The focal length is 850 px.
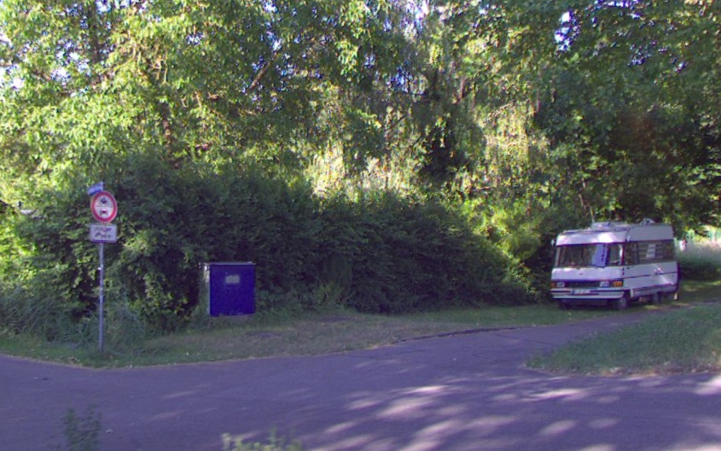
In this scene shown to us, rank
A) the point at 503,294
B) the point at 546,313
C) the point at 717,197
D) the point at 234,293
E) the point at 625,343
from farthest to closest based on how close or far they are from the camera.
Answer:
the point at 717,197, the point at 503,294, the point at 546,313, the point at 234,293, the point at 625,343

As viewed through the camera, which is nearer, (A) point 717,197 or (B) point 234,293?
(B) point 234,293

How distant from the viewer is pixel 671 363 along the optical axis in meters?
11.7

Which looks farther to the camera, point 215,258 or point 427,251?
point 427,251

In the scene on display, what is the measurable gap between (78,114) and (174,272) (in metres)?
4.09

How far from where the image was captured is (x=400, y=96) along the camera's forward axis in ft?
94.8

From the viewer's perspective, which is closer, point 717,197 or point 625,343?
point 625,343

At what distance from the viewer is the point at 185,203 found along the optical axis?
18.3 m

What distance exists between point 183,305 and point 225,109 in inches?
314

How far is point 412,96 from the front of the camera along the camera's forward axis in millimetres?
27070

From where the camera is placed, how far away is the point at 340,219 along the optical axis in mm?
23184

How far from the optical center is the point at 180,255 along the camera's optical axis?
1831cm

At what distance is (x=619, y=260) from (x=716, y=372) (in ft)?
59.4

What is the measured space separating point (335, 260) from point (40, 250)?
25.7 feet

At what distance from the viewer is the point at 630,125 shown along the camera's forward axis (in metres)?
37.0

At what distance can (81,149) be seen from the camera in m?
17.4

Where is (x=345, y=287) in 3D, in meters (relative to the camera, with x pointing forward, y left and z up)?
(22.86, 0.44, -1.58)

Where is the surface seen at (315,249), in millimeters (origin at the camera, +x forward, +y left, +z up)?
(22204, 1187, -610)

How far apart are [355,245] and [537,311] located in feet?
21.1

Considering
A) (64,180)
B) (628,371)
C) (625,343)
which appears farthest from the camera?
(64,180)

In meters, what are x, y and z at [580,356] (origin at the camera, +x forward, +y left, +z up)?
(14.79, -3.43, -2.03)

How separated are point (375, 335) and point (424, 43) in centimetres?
1165

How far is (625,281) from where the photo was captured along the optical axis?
28046mm
